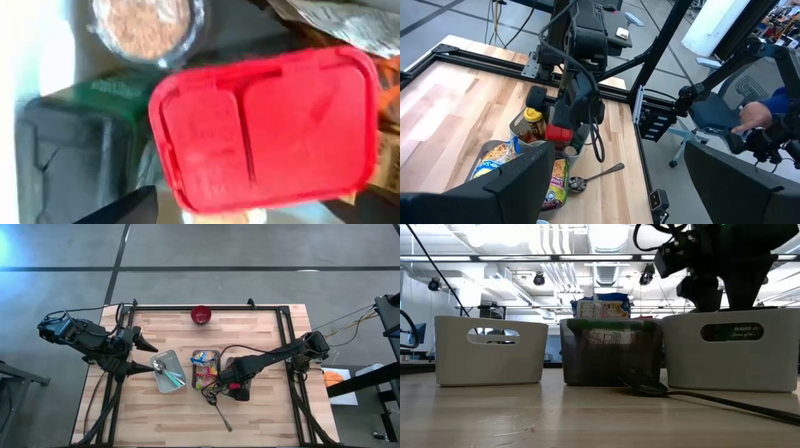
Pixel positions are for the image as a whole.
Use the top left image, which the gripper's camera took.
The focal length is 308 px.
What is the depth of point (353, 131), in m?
0.090
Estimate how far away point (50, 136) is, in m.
0.088
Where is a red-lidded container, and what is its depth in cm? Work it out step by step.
Position in the image: (265, 140)
Endpoints: (157, 147), (376, 116)
Size in pixels = √((376 - 157)² + (147 - 116)²) = 221 px
Actual size ≈ 6.4 cm
Distance from the camera = focal length × actual size / size in pixels = 308 × 6.4 / 221 = 8.9 cm
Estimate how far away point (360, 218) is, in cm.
10.4
